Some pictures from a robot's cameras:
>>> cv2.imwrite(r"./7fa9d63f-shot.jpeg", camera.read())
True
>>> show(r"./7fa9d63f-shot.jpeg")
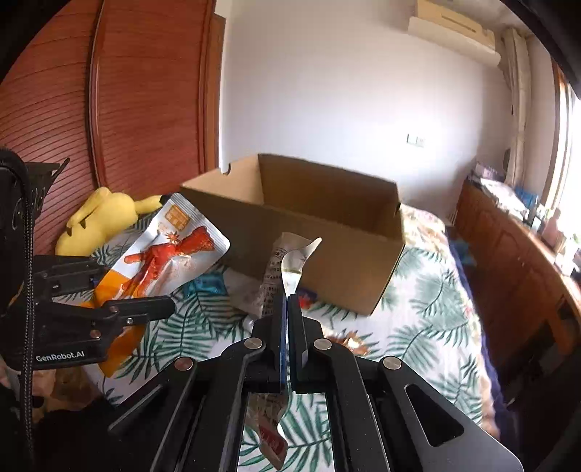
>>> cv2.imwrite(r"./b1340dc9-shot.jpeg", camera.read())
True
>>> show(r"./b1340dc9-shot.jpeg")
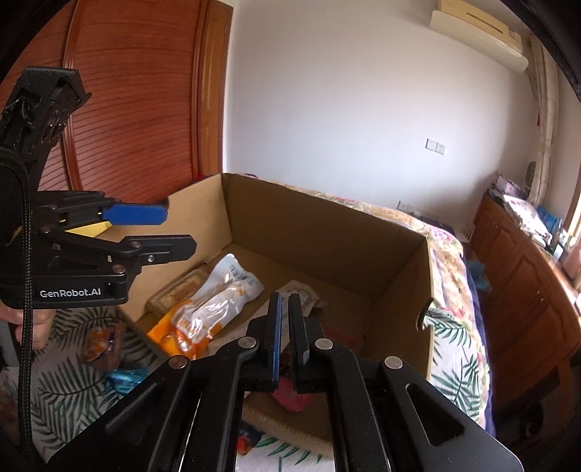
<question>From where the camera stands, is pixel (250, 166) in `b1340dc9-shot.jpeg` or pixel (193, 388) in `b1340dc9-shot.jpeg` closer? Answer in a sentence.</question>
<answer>Pixel (193, 388) in `b1340dc9-shot.jpeg` is nearer the lens.</answer>
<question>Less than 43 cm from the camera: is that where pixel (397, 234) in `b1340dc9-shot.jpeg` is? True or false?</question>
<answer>True.</answer>
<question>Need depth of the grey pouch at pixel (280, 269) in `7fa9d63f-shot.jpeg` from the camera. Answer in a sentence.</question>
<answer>It's 12.7 cm away.</answer>
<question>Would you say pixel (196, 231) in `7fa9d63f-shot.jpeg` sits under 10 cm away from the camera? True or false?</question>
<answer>False.</answer>
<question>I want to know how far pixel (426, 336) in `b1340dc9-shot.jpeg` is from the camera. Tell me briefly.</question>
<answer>Close to 12.2 cm.</answer>
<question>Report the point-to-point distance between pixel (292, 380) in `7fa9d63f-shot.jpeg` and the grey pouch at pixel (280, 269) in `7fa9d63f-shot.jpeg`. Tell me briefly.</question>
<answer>Best guess: 6.8 cm.</answer>
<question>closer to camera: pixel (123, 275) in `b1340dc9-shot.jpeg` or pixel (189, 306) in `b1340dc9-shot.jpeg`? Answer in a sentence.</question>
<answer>Pixel (123, 275) in `b1340dc9-shot.jpeg` is closest.</answer>
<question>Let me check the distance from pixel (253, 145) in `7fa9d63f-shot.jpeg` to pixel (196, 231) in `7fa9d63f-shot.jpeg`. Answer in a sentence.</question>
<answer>My estimate is 215.2 cm.</answer>
